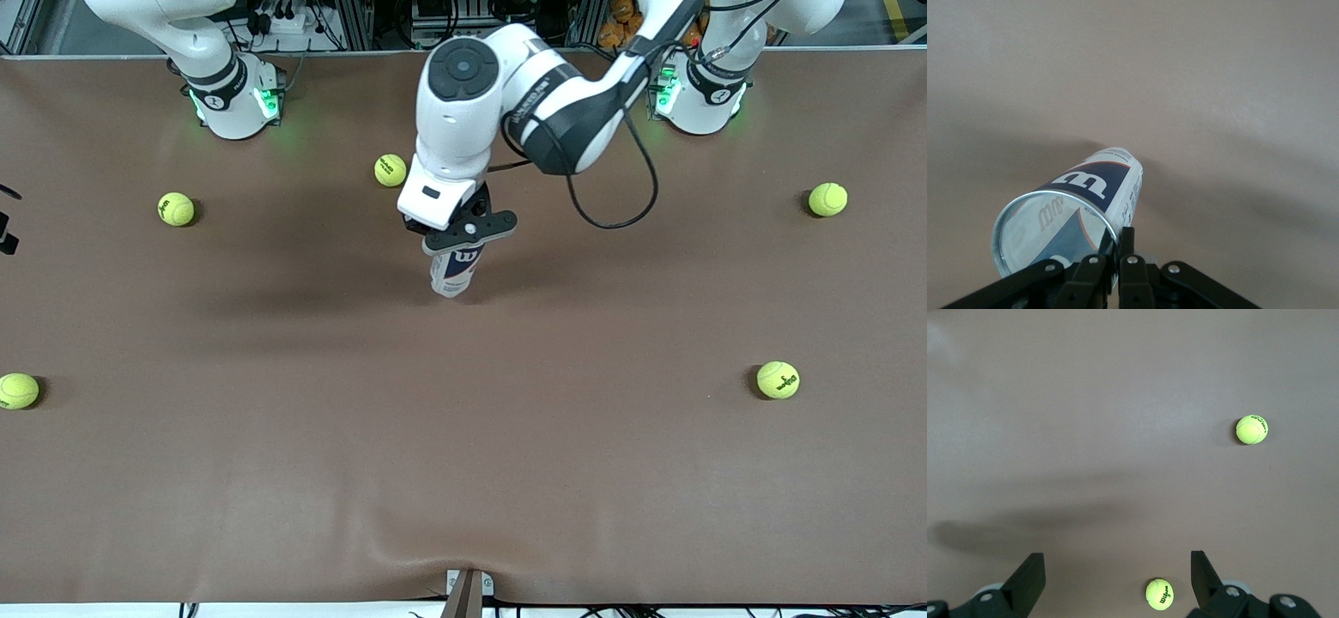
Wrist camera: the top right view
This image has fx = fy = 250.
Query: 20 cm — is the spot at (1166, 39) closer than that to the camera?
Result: no
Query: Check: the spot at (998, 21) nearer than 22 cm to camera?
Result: no
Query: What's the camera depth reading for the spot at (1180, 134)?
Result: About 41.1 cm from the camera.
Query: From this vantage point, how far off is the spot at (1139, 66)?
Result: 38.6 cm or so.
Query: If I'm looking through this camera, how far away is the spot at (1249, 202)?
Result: Close to 44.4 cm.
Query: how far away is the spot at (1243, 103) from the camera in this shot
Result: Looks like 40.9 cm.
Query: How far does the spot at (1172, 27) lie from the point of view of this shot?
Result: It's roughly 37.9 cm from the lens.
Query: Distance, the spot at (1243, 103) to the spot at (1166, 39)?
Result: 16.0 cm or so.
